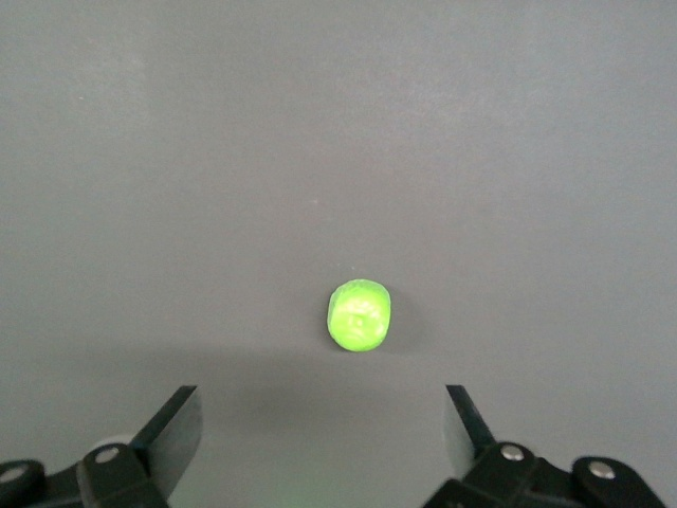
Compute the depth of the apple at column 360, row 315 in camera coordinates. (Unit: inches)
About 15.7 inches
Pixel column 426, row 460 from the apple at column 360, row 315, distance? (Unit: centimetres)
About 22.5 centimetres
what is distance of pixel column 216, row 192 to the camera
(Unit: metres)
About 0.465 metres
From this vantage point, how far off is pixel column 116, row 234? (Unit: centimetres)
About 47.5 centimetres
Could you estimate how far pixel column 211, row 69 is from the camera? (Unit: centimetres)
About 45.1 centimetres
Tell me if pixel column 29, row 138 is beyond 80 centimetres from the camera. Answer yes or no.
No
